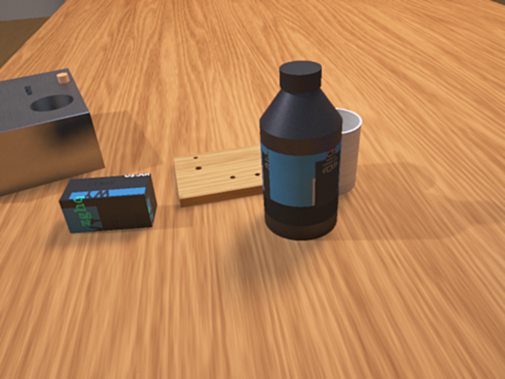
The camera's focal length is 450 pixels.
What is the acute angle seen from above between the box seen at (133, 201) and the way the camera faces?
around 90 degrees
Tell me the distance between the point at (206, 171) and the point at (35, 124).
around 17 cm
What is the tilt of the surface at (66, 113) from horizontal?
around 2 degrees
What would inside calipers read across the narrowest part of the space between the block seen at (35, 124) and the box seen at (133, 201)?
around 7 cm
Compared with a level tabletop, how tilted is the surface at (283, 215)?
around 90 degrees
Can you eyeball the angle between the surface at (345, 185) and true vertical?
around 1 degree
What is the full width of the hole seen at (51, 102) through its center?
around 4 cm
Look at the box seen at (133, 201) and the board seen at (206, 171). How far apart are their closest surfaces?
around 2 cm
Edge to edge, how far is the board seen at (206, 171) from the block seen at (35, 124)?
around 7 cm
